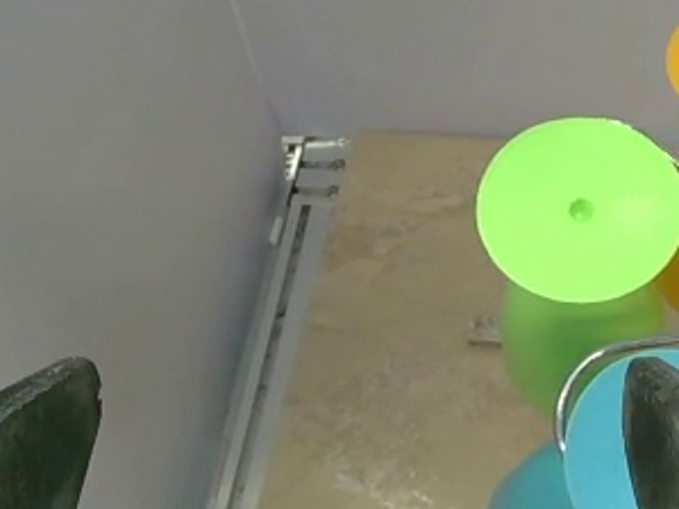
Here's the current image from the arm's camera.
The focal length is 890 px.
At what distance from the camera does the point at (532,485) appear?
(A) 19.3 centimeters
(B) 35.8 centimeters
Answer:
B
If I'm looking through this camera, how far away is the point at (478,12)?
(A) 99.3 centimeters
(B) 66.9 centimeters
Answer:
B
How far does the point at (605,53) sit from the point at (478,12)?
(A) 22.2 centimeters
(B) 10.6 centimeters
Answer:
B
Is the point at (110,460) more than 98 centimeters from where the picture was taken?
(A) No
(B) Yes
Answer:
A
At what distance from the camera does the point at (430,412) appear?
(A) 133.3 centimeters
(B) 64.6 centimeters
(C) 45.0 centimeters
(D) 92.8 centimeters
Answer:
B
depth of the point at (605,53)
(A) 28.7 centimeters
(B) 44.1 centimeters
(C) 67.6 centimeters
Answer:
C
